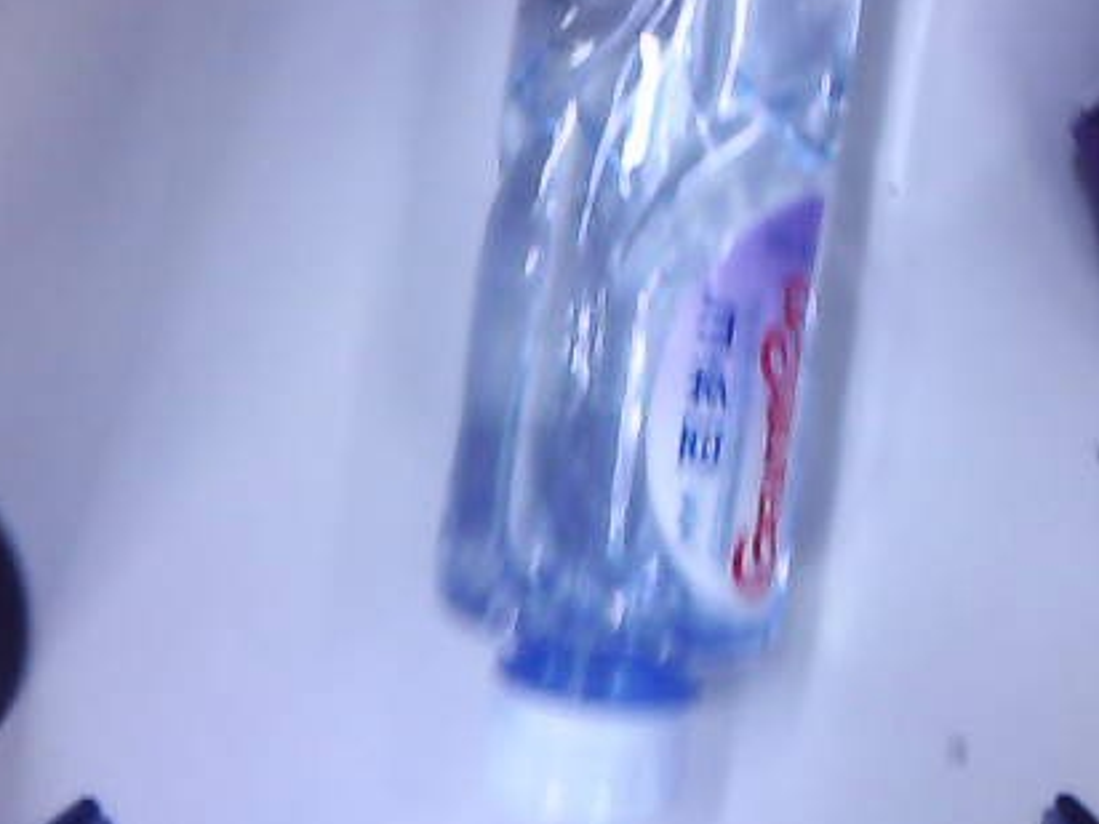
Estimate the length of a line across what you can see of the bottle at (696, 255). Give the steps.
Actual size ≈ 4.9 cm
Edges: (488, 228), (811, 270)
Size in pixels = √((811 − 488)² + (270 − 228)²) = 326 px
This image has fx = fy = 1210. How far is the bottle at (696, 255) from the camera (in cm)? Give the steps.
Distance from the camera = focal length × actual size ÷ size in pixels = 1210 × 4.9 ÷ 326 = 18.2 cm
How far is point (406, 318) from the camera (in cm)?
23.5
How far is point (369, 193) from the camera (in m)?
0.238
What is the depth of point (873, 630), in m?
0.214
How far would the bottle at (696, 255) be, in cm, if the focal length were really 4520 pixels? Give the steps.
Distance from the camera = focal length × actual size ÷ size in pixels = 4520 × 4.9 ÷ 326 = 67.9 cm
